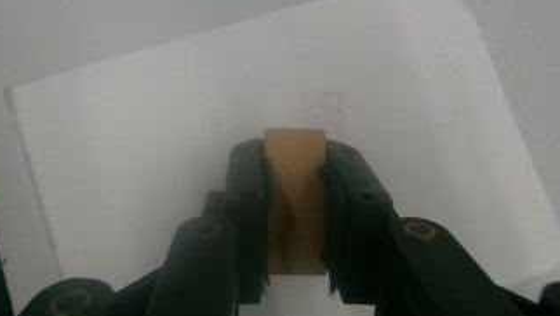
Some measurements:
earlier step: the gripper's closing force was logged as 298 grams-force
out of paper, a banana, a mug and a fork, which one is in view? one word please paper
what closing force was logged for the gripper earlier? the logged closing force was 298 grams-force.
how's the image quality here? it's dim and a bit blurry, with a hazy look.
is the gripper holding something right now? yes, it is
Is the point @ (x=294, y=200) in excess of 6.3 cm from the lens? yes
